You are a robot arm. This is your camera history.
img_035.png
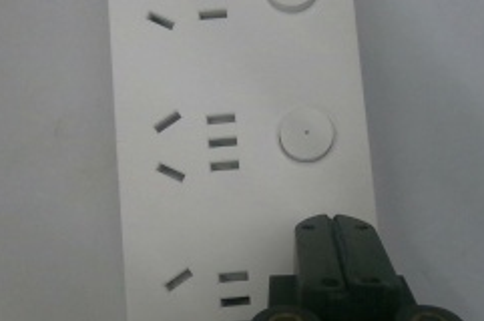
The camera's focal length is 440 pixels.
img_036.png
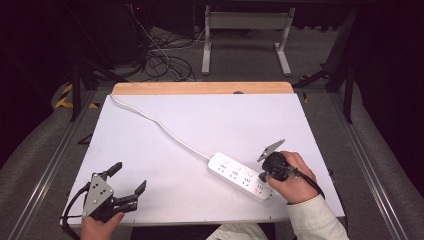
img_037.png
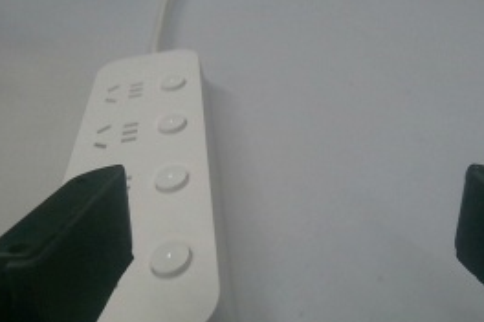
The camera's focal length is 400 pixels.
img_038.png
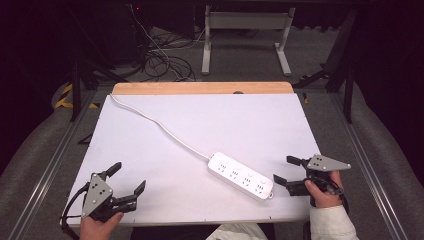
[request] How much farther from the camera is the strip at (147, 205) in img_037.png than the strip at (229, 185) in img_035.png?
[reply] 2.0 inches
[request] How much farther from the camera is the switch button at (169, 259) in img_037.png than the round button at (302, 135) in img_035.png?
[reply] 1.1 inches
